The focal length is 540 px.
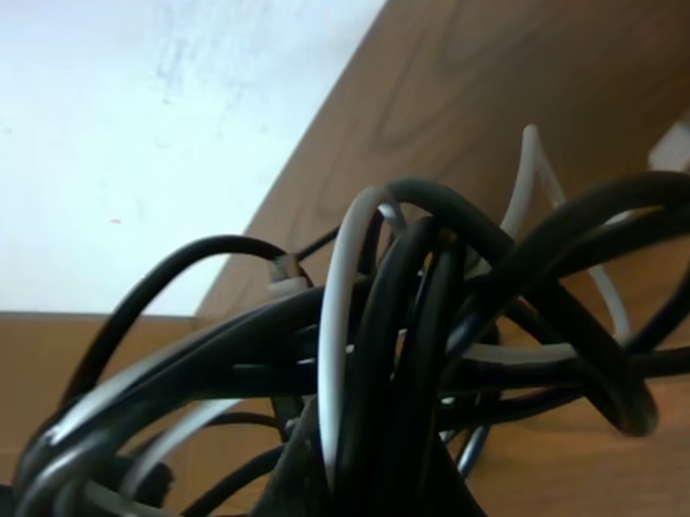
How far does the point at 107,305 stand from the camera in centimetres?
94.2

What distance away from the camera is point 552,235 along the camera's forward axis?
0.305ft

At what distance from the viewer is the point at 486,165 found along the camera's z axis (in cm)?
30.4

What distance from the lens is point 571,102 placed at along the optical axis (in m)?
0.25

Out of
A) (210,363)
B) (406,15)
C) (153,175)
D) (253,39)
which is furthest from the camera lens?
(153,175)

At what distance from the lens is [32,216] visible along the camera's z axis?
0.67 m

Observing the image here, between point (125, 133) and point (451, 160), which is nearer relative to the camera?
point (451, 160)

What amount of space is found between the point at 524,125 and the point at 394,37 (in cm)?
17.2

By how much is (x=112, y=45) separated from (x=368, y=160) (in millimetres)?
229

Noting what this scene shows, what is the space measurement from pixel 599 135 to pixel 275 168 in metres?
0.43

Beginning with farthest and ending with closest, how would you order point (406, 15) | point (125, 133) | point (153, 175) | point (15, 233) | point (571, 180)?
point (15, 233)
point (153, 175)
point (125, 133)
point (406, 15)
point (571, 180)

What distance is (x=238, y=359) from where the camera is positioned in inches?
3.68

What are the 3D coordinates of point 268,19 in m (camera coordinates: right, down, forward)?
(-0.061, -0.192, 0.430)

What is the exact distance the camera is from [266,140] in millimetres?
569

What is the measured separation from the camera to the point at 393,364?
8.7cm

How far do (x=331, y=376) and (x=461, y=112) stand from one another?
27.6 cm

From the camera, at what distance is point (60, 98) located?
1.592ft

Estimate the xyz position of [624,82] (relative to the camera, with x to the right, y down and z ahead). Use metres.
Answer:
(0.120, -0.075, 0.227)

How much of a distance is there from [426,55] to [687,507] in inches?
11.69

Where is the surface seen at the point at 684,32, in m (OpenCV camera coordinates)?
(0.131, -0.088, 0.204)

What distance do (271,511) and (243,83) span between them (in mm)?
473

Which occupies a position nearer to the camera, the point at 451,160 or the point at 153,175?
the point at 451,160

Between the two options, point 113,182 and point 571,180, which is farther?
point 113,182
